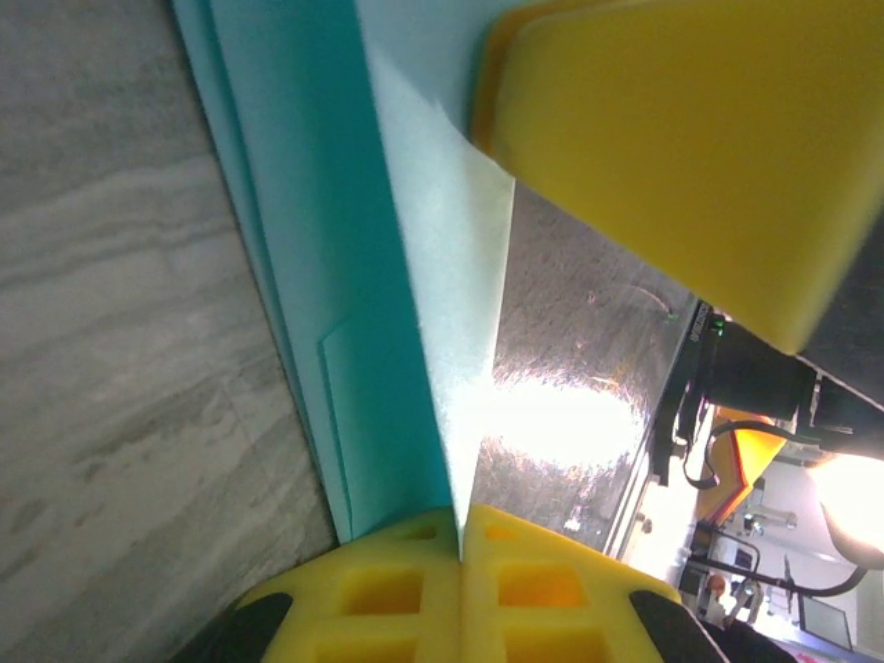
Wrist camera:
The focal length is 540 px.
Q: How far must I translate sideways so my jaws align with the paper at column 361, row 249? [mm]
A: 11 millimeters to the left
